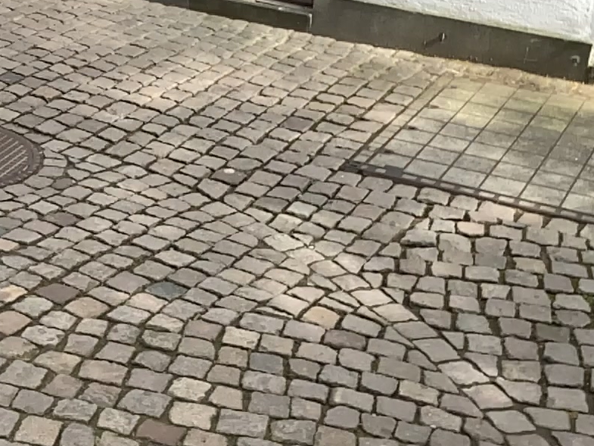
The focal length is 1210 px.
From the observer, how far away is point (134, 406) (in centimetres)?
260

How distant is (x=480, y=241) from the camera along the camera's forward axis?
3636mm

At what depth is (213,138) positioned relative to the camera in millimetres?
4221

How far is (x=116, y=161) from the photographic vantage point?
3.95 metres

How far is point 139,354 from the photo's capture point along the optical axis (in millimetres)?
2804

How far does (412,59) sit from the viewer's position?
503cm

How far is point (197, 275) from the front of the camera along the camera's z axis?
3.25 meters

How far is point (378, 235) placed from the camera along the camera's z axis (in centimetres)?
362

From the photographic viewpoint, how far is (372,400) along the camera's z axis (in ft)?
9.06
